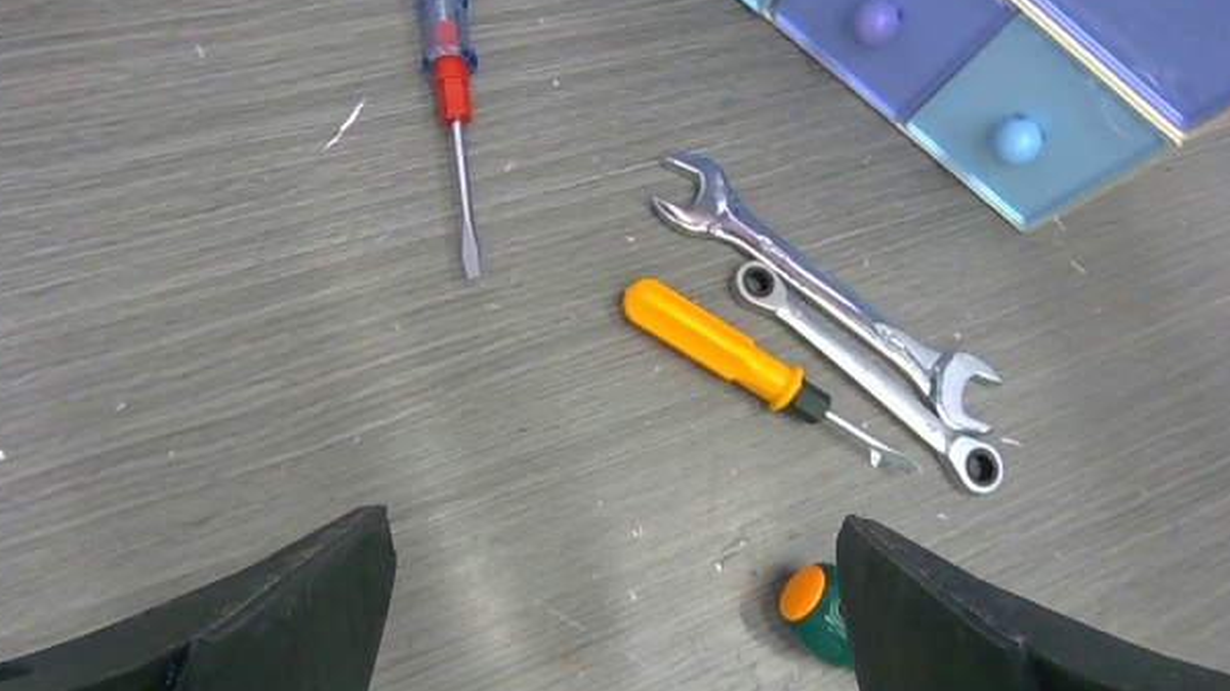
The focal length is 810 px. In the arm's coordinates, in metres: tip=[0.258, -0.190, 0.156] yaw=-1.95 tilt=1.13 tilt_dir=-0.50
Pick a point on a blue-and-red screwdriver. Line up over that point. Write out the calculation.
Blue-and-red screwdriver: pixel (443, 66)
Where the gripper would land: (516, 577)
Offset right in the picture ≈ -0.038 m
Offset up in the picture ≈ 0.182 m
Picture right, in the arm's axes = (cos(yaw), sin(yaw)) = (cos(-1.95), sin(-1.95)) = (-0.370, -0.929)
Picture up, in the arm's axes = (-sin(yaw), cos(yaw)) = (0.929, -0.370)
Move = offset right × picture right + offset up × picture up = -0.038 × (-0.370, -0.929) + 0.182 × (0.929, -0.370) = (0.183, -0.032) m
New position = tip + move = (0.258, -0.190) + (0.183, -0.032) = (0.441, -0.222) m
Length of the move = √(0.183² + (-0.032)²) = 0.186 m
Lined up before the move (within 0.02 m)? 0.186 ≥ 0.02, so no
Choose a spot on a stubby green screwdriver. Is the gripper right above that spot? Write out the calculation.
Stubby green screwdriver: pixel (814, 612)
Where the gripper would land: (516, 577)
Offset right in the picture ≈ 0.098 m
Offset up in the picture ≈ -0.011 m
Picture right, in the arm's axes = (cos(yaw), sin(yaw)) = (cos(-1.95), sin(-1.95)) = (-0.370, -0.929)
Picture up, in the arm's axes = (-sin(yaw), cos(yaw)) = (0.929, -0.370)
Move = offset right × picture right + offset up × picture up = 0.098 × (-0.370, -0.929) + (-0.011) × (0.929, -0.370) = (-0.046, -0.087) m
New position = tip + move = (0.258, -0.190) + (-0.046, -0.087) = (0.212, -0.277) m
Length of the move = √((-0.046)² + (-0.087)²) = 0.098 m
Lined up (within 0.02 m)? 0.098 ≥ 0.02, so no
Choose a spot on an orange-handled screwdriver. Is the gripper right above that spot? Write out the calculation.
Orange-handled screwdriver: pixel (718, 345)
Where the gripper would land: (516, 577)
Offset right in the picture ≈ 0.068 m
Offset up in the picture ≈ 0.085 m
Picture right, in the arm's axes = (cos(yaw), sin(yaw)) = (cos(-1.95), sin(-1.95)) = (-0.370, -0.929)
Picture up, in the arm's axes = (-sin(yaw), cos(yaw)) = (0.929, -0.370)
Move = offset right × picture right + offset up × picture up = 0.068 × (-0.370, -0.929) + 0.085 × (0.929, -0.370) = (0.054, -0.095) m
New position = tip + move = (0.258, -0.190) + (0.054, -0.095) = (0.312, -0.285) m
Length of the move = √(0.054² + (-0.095)²) = 0.109 m
Lined up (within 0.02 m)? 0.109 ≥ 0.02, so no
